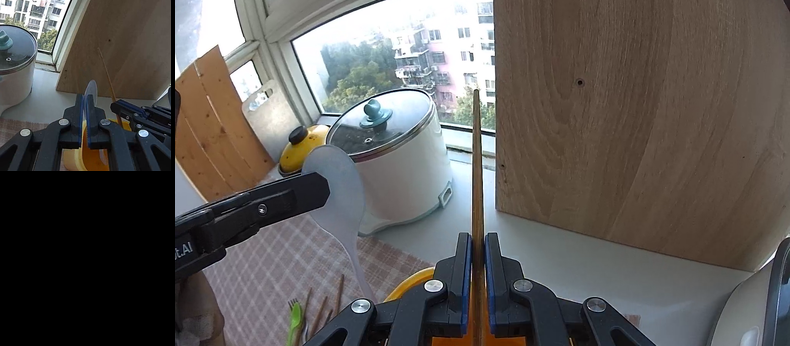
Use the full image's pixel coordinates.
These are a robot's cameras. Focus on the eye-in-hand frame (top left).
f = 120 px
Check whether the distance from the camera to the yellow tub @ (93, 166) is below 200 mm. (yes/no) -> No.
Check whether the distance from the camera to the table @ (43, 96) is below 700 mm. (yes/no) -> Yes.
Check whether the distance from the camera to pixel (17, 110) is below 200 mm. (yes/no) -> No.
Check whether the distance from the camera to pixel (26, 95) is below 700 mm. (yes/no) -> Yes.
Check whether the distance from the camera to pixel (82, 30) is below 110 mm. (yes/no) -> No.
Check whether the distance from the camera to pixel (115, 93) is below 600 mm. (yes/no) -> Yes.
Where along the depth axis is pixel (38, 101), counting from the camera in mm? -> Close to 336 mm.
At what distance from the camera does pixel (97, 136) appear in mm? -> About 72 mm.
